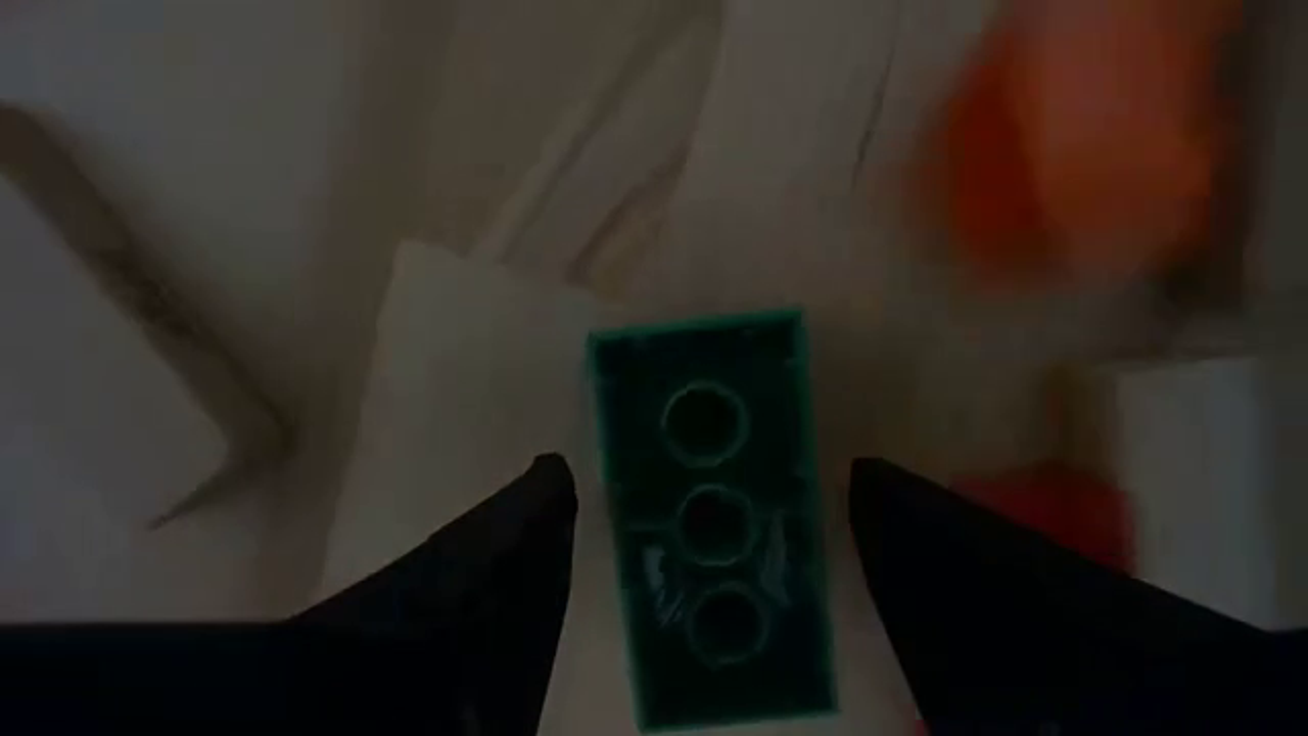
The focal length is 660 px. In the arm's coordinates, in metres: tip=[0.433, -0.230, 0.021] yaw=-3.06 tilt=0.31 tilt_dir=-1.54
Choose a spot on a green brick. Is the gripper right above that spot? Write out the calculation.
Green brick: pixel (712, 510)
Spot straight below the gripper: (719, 488)
Offset right in the image ≈ -0.002 m
Offset up in the image ≈ -0.002 m
Image right, in the arm's axes = (cos(yaw), sin(yaw)) = (cos(-3.06), sin(-3.06)) = (-0.997, -0.082)
Image up, in the arm's axes = (-sin(yaw), cos(yaw)) = (0.082, -0.997)
Move = offset right × image right + offset up × image up = -0.002 × (-0.997, -0.082) + (-0.002) × (0.082, -0.997) = (0.002, 0.002) m
New position = tip + move = (0.433, -0.230) + (0.002, 0.002) = (0.435, -0.228) m
Distance to move = √(0.002² + 0.002²) = 0.003 m
Lined up (within 0.02 m)? 0.003 < 0.02, so yes
